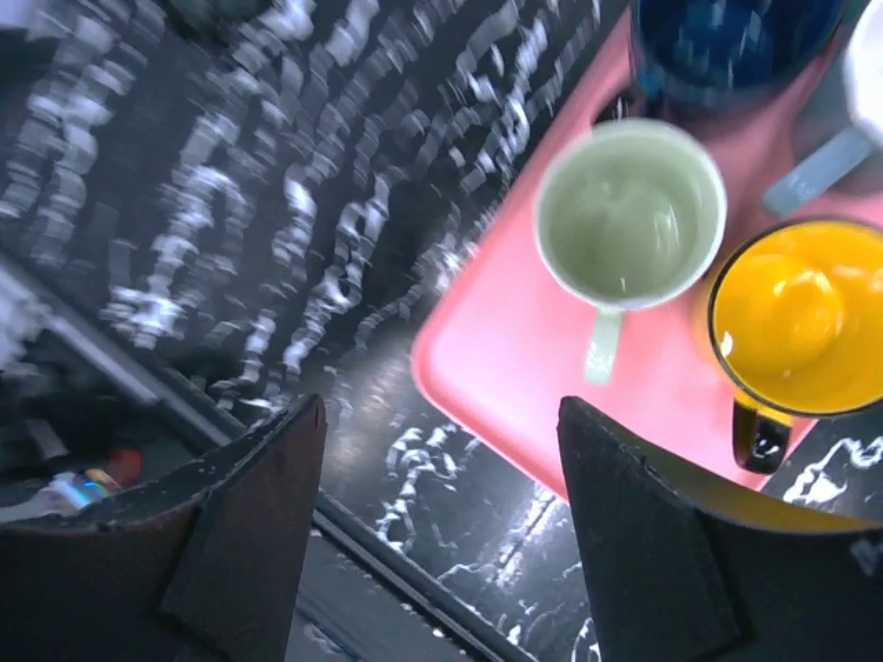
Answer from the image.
**Is the strip of image to the left of the yellow mug at pixel (789, 313) wider than the strip to its right?**
Yes

**To approach the yellow mug at pixel (789, 313) from its side facing toward the gripper, should you come in from the left or right, in the camera's view?**
Left

